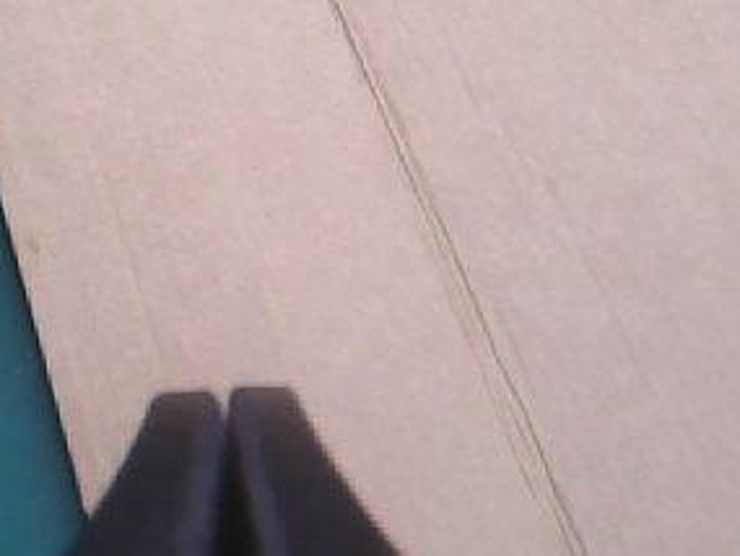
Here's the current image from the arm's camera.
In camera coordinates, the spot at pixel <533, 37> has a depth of 30.8 centimetres.
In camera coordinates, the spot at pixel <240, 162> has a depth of 28.9 centimetres.
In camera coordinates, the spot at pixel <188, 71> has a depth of 29.6 centimetres.
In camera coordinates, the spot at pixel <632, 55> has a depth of 30.9 centimetres.
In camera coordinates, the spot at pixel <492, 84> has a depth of 30.3 centimetres.
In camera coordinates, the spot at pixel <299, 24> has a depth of 30.3 centimetres.
